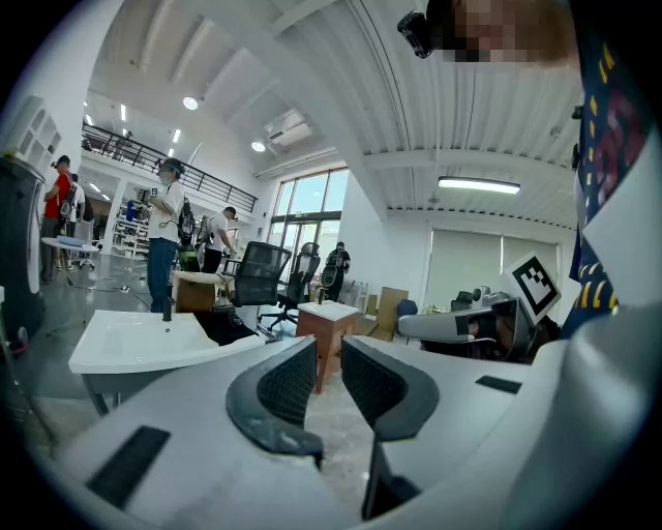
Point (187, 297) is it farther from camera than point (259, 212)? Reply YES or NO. NO
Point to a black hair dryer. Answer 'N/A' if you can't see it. N/A
